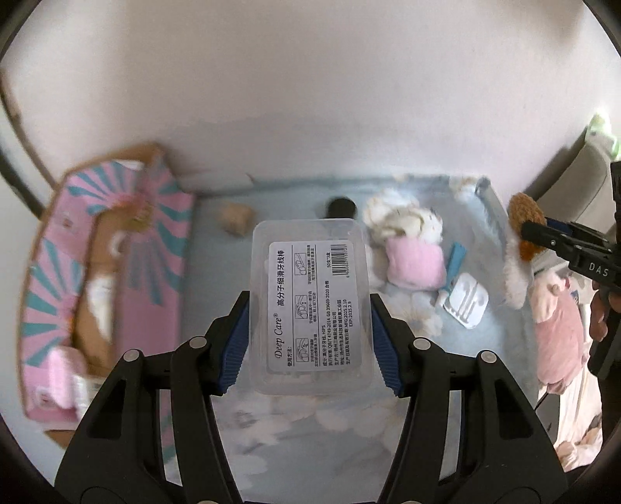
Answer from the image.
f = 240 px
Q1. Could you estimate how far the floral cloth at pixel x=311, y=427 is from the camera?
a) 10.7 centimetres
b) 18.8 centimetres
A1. b) 18.8 centimetres

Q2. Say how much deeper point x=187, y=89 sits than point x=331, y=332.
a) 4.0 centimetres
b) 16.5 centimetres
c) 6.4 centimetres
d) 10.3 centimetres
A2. c) 6.4 centimetres

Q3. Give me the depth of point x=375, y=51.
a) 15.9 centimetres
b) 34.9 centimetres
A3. a) 15.9 centimetres

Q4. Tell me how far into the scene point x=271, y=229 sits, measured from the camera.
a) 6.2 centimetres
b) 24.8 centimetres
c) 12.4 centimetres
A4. c) 12.4 centimetres

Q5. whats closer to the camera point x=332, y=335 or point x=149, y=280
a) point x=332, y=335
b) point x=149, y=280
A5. a) point x=332, y=335

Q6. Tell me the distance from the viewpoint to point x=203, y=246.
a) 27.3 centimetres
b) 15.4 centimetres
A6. a) 27.3 centimetres

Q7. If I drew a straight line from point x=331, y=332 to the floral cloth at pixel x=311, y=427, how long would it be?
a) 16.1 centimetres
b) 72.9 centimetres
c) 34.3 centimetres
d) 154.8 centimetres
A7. a) 16.1 centimetres

